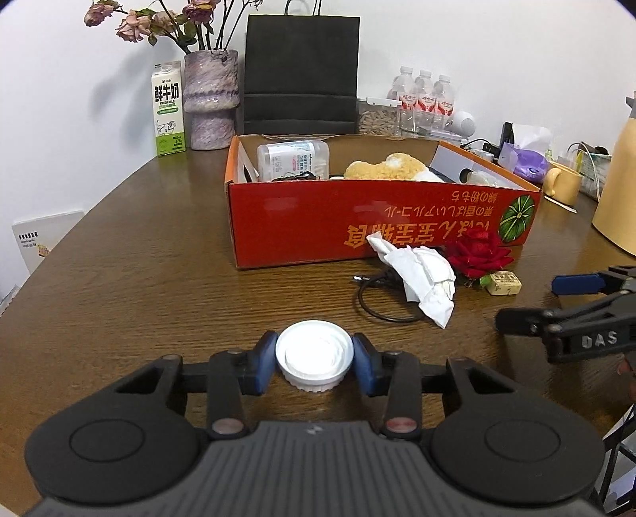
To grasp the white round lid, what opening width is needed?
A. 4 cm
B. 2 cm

A

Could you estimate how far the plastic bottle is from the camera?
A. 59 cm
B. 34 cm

B

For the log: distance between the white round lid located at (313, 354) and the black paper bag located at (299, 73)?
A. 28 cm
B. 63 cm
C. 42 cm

B

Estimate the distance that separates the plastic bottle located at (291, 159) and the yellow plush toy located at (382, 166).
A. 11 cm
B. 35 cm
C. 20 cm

A

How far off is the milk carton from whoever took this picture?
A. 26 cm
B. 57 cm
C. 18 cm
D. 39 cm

B

